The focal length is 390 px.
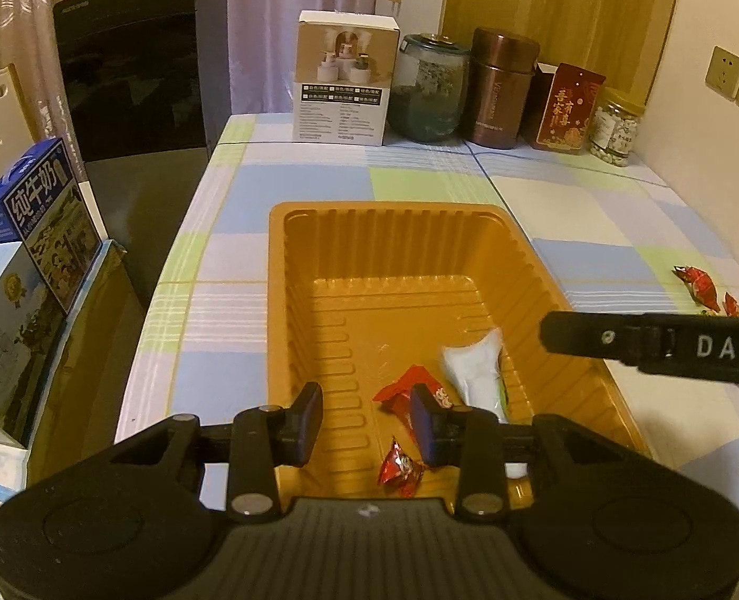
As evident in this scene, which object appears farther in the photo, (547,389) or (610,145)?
(610,145)

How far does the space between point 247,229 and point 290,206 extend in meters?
0.105

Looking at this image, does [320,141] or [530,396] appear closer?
[530,396]

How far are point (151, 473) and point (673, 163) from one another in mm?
926

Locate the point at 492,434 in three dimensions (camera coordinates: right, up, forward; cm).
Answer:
(3.0, -3.2, 8.8)

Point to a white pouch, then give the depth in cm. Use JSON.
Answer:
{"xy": [476, 370], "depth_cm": 28.1}

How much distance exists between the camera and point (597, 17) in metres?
0.505

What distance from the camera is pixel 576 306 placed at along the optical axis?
1.187 feet

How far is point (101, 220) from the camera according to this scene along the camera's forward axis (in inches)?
30.08

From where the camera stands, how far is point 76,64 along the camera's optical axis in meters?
0.500

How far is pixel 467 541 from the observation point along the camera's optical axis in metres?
0.052

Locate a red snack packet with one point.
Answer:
(405, 392)

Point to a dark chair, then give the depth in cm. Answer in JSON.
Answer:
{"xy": [135, 68], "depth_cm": 54.9}

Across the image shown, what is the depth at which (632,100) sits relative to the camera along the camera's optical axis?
1.856 feet

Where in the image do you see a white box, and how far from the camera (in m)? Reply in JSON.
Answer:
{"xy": [344, 88], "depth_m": 0.480}

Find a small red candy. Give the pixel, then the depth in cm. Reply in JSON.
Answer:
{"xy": [399, 465], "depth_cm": 20.6}

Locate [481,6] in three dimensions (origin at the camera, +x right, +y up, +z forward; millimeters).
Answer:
(188, 489, 504)

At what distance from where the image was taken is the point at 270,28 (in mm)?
1162

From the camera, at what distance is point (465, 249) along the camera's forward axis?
359mm

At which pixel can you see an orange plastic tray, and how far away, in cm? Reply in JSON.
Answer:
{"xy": [393, 236], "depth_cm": 33.7}

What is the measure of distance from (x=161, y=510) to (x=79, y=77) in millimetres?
856

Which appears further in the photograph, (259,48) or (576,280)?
(259,48)

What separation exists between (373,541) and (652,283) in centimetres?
49.5
